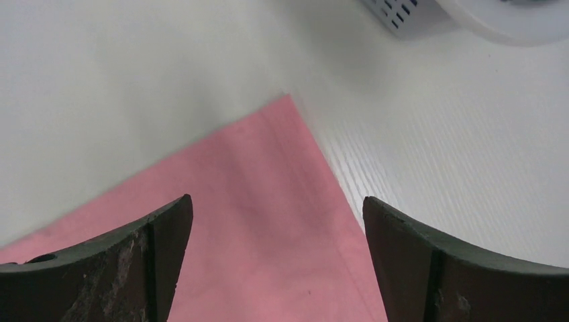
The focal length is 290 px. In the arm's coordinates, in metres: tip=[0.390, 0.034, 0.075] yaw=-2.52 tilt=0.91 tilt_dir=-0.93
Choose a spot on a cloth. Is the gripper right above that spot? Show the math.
Cloth: at (277, 266)
Spot straight below the gripper: (279, 195)
Gap right in the image ≈ -0.002 m
Gap up in the image ≈ -0.050 m
Image right, in the arm's axes = (cos(yaw), sin(yaw)) = (cos(-2.52), sin(-2.52)) = (-0.813, -0.582)
Image up, in the arm's axes = (-sin(yaw), cos(yaw)) = (0.582, -0.813)
Move = gap right · image right + gap up · image up = -0.002 · (-0.813, -0.582) + (-0.050) · (0.582, -0.813) = (-0.027, 0.042) m
Goal = tip + move = (0.390, 0.034) + (-0.027, 0.042) = (0.363, 0.076) m
Length of the move = √((-0.027)² + 0.042²) = 0.050 m
Lined up (within 0.02 m)? 0.050 ≥ 0.02, so no
